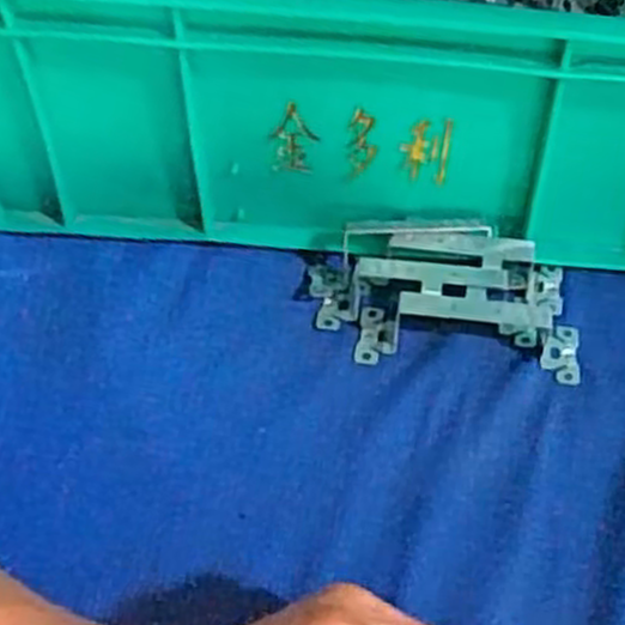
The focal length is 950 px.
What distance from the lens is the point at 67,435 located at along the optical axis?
1.424 ft

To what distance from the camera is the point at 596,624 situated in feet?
1.175

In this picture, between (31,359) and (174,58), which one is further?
(31,359)

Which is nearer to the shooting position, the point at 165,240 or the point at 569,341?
the point at 569,341

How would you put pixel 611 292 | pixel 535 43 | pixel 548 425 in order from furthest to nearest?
pixel 611 292, pixel 548 425, pixel 535 43

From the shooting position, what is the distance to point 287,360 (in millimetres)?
452

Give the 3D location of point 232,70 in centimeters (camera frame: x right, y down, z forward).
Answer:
(-3.3, -10.3, 41.3)

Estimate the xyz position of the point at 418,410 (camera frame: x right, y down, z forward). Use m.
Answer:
(0.048, 0.044, 0.429)

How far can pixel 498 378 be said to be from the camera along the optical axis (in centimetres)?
43.9

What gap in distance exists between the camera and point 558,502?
1.299 ft

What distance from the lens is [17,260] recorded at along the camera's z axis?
49.2 centimetres

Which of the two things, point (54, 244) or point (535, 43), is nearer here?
point (535, 43)

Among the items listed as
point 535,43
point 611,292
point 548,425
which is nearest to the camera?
point 535,43

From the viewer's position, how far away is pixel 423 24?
14.97 inches

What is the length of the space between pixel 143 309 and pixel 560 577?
0.765 ft

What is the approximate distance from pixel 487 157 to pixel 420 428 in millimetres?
132

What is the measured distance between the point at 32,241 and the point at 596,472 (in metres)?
0.295

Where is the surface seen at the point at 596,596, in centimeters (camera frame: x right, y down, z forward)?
(11.2, 11.3, 36.6)

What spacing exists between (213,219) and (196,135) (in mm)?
52

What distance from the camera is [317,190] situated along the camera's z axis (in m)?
0.469

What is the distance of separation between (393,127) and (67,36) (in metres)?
0.141

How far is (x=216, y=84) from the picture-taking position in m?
0.422

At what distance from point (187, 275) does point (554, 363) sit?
18.5 cm
